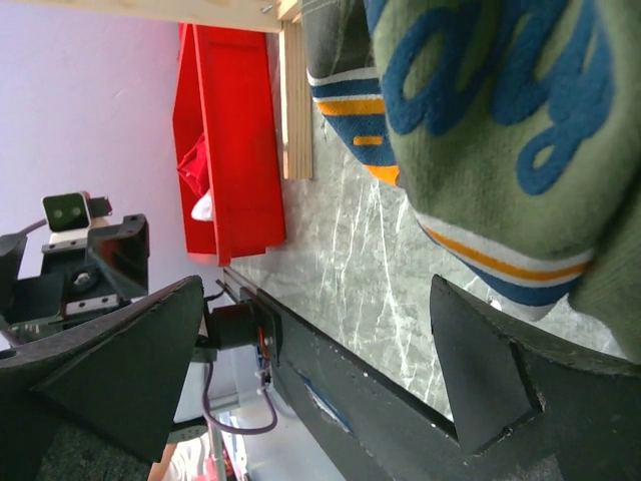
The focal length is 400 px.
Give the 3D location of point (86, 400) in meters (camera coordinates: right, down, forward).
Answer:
(-0.049, 0.033, 0.080)

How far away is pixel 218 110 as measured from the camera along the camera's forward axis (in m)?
0.406

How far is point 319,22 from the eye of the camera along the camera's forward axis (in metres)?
0.081

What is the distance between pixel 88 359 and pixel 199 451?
1.690 metres

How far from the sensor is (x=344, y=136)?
10.5 centimetres

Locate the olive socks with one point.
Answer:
(481, 90)

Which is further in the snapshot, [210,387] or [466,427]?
[210,387]

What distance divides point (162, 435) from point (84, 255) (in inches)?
14.20

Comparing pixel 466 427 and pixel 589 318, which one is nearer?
pixel 466 427

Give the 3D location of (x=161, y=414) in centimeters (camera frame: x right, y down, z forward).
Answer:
(-4.9, 5.2, 11.4)

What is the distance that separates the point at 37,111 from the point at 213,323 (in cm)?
53.1

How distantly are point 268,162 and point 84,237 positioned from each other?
21.4 centimetres

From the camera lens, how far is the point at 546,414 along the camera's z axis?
0.070 m

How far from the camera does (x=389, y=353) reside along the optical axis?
272mm

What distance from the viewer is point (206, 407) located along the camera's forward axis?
541 millimetres

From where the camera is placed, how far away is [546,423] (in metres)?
0.070

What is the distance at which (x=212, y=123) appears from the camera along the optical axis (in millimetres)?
400

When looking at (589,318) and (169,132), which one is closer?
(589,318)
